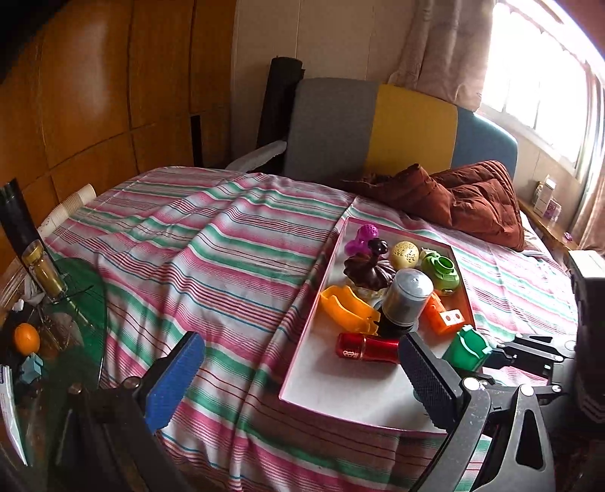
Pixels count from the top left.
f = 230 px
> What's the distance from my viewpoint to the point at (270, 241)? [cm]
35.8 cm
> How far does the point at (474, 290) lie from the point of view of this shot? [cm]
30.0 cm
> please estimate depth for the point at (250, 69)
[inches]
39.8 in
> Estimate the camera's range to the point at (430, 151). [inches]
31.3 in
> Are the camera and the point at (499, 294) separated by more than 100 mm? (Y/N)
Y
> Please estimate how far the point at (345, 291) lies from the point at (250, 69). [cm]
147.2 cm
